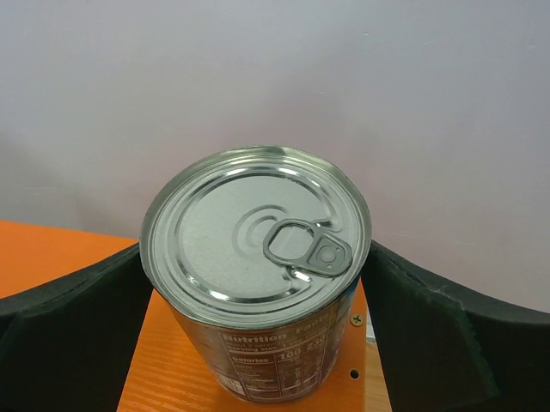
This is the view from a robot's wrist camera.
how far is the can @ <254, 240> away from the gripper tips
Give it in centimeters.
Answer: 2.8 centimeters
